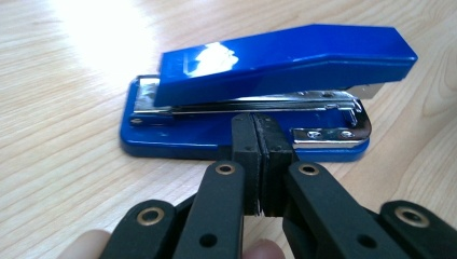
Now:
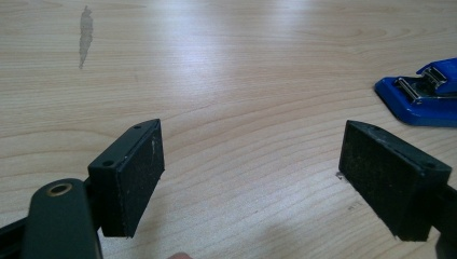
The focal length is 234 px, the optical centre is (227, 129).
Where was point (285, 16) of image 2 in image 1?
[25, 0]
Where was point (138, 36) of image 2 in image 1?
out of view
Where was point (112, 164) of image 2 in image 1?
on the gripper
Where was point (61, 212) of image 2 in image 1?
on the gripper
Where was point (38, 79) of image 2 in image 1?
out of view
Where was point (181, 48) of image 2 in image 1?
out of view
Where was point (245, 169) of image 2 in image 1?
out of view
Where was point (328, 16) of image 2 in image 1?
out of view
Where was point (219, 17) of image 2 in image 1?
out of view
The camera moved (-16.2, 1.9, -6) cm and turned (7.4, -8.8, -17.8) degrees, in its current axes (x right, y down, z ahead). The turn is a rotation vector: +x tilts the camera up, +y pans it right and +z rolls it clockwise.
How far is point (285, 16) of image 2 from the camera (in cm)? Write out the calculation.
In image 1: (25, 0)
Lens distortion: small
Corrected for the turn = (25, 0) rotated by (-7.4, 8.8, 17.8) degrees = (126, 6)
Parallax in x = 126 - 285 = -159 px
Pixels from centre = 126 - 227 = -101 px
Depth = (focal length * move right - pixels from centre * move ahead) / parallax = (234 * (-16.2) - (-101) * (-6)) / (-159) = (-3790.8 - 606) / (-159) = -4396.8 / (-159) = 27.7 cm
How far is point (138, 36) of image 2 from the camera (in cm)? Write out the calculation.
In image 1: out of view, so can't triangulate
Depth by eye ~ 19.7 cm
